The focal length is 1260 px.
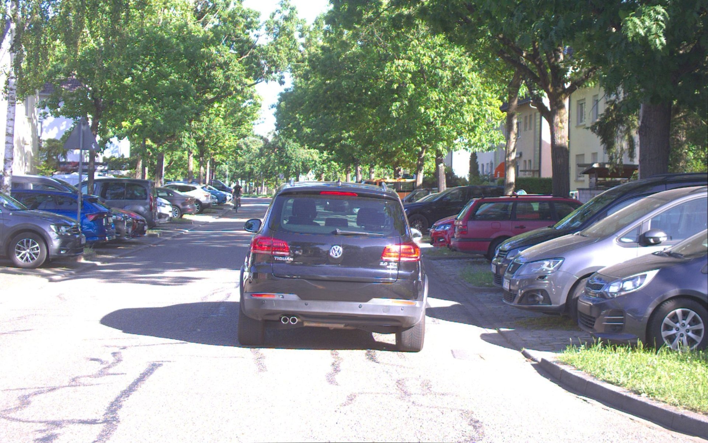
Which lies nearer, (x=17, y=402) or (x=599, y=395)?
(x=17, y=402)

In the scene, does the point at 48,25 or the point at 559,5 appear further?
the point at 48,25

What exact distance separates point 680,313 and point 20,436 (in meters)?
6.88

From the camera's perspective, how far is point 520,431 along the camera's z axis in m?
8.44

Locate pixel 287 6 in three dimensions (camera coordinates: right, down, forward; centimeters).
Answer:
(-288, -944, 5709)

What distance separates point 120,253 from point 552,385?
2153cm

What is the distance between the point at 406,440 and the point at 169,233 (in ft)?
107

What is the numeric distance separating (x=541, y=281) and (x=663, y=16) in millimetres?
4808

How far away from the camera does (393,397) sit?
32.4 ft

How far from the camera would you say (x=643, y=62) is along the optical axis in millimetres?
19783

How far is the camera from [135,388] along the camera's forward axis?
9.94 m

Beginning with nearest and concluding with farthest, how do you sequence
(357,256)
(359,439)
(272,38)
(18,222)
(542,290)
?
(359,439)
(357,256)
(542,290)
(18,222)
(272,38)

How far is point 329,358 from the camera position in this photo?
12.1m

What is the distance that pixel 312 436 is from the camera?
26.4 feet

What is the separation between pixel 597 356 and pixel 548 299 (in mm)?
3317

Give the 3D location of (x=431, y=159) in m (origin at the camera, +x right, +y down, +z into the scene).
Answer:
(4.22, -3.03, 66.70)

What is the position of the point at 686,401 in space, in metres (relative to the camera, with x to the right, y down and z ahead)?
(2.50, 1.37, 9.43)

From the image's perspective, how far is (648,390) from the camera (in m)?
9.97

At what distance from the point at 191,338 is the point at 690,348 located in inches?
200

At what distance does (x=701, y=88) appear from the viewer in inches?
799

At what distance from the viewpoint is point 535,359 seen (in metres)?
13.0

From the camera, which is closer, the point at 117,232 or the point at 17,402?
the point at 17,402

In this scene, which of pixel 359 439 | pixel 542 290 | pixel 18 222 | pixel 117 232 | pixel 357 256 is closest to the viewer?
pixel 359 439
